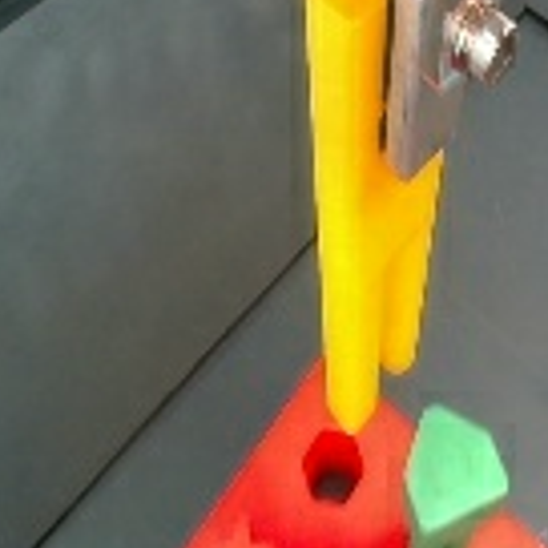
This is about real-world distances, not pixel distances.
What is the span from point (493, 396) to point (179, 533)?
222 mm

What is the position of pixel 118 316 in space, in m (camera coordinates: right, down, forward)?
(-0.102, 0.021, 0.435)

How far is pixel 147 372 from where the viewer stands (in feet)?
1.462

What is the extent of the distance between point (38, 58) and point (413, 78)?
346 millimetres

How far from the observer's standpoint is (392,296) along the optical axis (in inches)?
8.54

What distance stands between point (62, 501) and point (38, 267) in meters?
0.114

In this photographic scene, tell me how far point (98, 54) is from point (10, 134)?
0.067m

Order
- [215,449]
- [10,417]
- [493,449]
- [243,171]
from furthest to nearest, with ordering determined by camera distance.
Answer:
[243,171] > [215,449] > [10,417] > [493,449]

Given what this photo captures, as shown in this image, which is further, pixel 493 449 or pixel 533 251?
pixel 533 251

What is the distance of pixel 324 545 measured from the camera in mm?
353

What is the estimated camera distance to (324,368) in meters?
0.396

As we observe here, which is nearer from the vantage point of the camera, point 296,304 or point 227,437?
point 227,437

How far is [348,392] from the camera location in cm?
22.3

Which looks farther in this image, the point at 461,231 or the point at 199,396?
the point at 461,231

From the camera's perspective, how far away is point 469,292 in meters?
0.471

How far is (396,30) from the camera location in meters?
0.114

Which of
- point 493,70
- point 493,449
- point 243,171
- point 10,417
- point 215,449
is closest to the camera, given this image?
point 493,70

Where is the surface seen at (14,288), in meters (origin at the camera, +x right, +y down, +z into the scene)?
(-0.158, 0.006, 0.405)

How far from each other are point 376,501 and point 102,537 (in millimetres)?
181

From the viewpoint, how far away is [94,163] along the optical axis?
0.423 meters

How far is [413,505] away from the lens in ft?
0.838

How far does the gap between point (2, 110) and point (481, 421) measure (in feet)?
1.126

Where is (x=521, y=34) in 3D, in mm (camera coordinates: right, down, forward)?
(243, -177, 590)
